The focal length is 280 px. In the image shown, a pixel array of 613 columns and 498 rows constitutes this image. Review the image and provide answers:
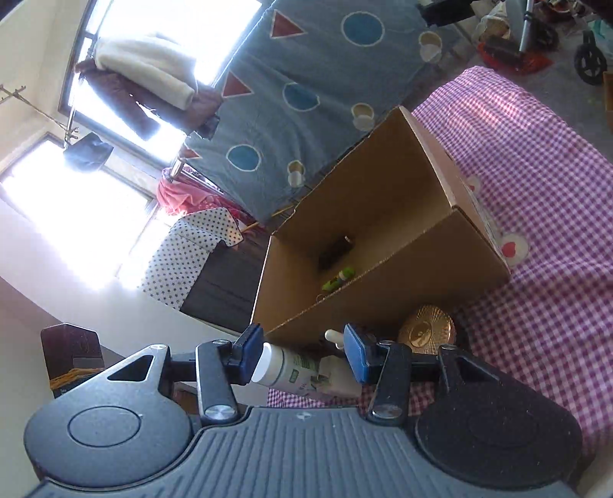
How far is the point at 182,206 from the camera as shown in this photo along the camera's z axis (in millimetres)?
1831

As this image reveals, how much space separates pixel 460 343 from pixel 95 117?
2.77m

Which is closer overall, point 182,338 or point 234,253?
point 182,338

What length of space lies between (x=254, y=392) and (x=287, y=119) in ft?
4.59

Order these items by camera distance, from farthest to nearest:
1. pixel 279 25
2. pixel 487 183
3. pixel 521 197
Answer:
pixel 279 25 → pixel 487 183 → pixel 521 197

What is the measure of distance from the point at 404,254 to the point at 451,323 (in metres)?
0.07

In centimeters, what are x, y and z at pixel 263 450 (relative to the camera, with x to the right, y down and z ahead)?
(-0.8, 3.6, 4.5)

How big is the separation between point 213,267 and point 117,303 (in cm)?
52.2

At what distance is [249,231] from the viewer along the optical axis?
2.04 metres

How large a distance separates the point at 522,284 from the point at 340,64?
1.45m

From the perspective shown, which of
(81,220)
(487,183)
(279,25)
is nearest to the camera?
(487,183)

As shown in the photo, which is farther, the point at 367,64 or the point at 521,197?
the point at 367,64

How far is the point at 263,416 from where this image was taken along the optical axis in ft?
0.18

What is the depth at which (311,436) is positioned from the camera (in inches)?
1.95

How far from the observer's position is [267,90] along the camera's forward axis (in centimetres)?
135.4

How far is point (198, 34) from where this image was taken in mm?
1237

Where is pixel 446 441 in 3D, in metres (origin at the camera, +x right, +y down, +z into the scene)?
(0.028, 0.036, 0.043)

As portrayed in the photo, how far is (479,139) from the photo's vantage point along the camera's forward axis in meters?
0.30

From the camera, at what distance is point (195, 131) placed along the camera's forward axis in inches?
46.00

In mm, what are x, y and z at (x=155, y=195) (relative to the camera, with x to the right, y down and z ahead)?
(-1154, -515, 1983)

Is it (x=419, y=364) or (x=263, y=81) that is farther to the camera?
(x=263, y=81)

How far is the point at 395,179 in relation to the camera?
1.220 feet

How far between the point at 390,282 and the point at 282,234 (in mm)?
285
